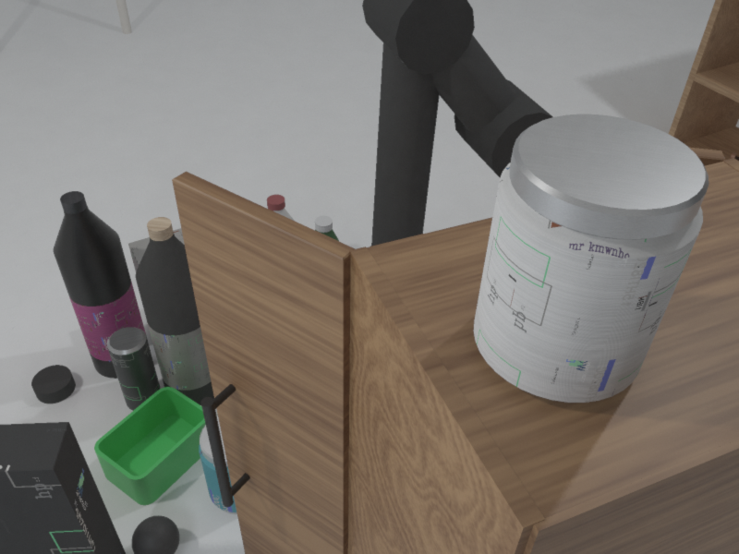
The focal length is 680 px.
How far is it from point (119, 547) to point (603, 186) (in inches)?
29.79

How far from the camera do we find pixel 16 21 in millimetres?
2148

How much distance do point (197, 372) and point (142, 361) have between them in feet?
0.25

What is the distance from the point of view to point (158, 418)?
3.244ft

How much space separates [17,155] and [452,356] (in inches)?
58.83

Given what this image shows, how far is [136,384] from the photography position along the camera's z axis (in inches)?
38.22

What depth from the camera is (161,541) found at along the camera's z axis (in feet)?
2.66

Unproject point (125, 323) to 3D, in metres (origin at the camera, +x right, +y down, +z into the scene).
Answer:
(-0.362, 0.069, 1.007)

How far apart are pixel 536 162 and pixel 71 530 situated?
2.072 ft

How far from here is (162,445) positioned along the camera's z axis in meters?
0.97

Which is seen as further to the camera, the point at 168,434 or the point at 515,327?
the point at 168,434

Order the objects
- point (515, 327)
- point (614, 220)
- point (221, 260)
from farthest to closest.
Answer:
point (221, 260) → point (515, 327) → point (614, 220)

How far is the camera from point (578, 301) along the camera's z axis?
0.954ft

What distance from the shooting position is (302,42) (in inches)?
82.01

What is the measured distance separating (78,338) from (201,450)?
0.42 m

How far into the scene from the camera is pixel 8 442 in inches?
25.29

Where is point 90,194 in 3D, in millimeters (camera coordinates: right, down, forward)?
(-591, -175, 1441)

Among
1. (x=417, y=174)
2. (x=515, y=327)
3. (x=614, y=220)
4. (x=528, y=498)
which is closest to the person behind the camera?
(x=614, y=220)

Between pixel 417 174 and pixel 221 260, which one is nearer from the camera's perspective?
pixel 221 260

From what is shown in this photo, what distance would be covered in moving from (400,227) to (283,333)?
1.563ft

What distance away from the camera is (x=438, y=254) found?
1.399 feet

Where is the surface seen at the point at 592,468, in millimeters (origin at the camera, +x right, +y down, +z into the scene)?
(102, 88, 311)
